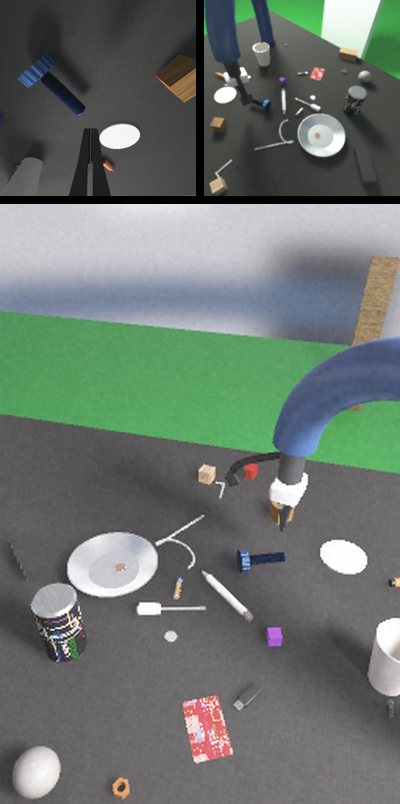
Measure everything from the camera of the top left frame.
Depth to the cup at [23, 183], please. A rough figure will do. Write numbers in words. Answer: Twenty-four centimetres.
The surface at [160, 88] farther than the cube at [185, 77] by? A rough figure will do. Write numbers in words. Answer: Five centimetres.
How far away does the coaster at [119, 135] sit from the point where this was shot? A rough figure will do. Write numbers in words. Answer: Twenty-four centimetres.
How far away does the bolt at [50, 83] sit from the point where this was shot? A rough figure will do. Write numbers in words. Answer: Thirteen centimetres.
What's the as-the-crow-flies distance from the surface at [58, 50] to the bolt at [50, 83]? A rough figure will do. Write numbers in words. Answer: Four centimetres.
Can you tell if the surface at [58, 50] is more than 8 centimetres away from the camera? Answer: Yep.
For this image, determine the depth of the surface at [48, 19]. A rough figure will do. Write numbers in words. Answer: Twelve centimetres.
